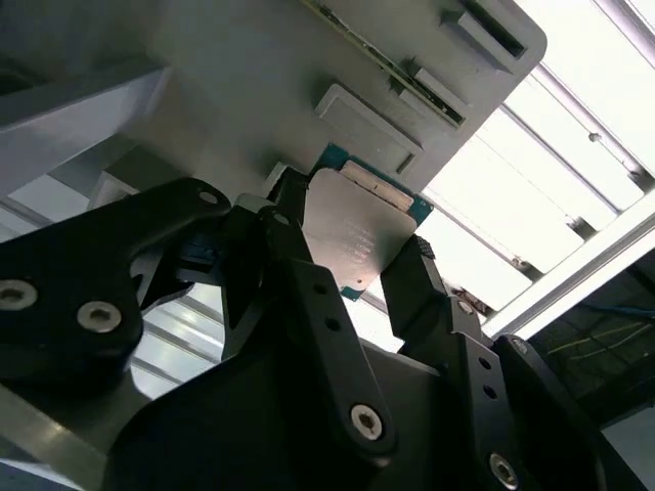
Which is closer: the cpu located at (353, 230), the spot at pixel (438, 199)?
Between the cpu located at (353, 230) and the spot at pixel (438, 199), the lens is nearest to the cpu located at (353, 230).
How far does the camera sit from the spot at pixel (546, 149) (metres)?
The camera is separated from the spot at pixel (546, 149) by 0.221 m.
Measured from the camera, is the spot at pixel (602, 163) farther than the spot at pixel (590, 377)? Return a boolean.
False
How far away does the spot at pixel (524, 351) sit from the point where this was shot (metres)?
The distance from the camera to the spot at pixel (524, 351) is 0.111 m.
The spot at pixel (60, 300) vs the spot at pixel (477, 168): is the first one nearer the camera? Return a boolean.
True
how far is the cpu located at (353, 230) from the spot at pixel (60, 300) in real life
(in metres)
As the crow flies, the spot at pixel (60, 300) to the cpu located at (353, 230) is 0.103 m.
